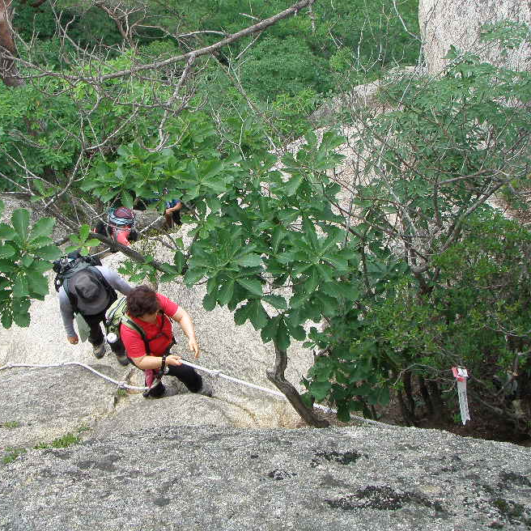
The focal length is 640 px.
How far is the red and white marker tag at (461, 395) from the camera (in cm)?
320.1
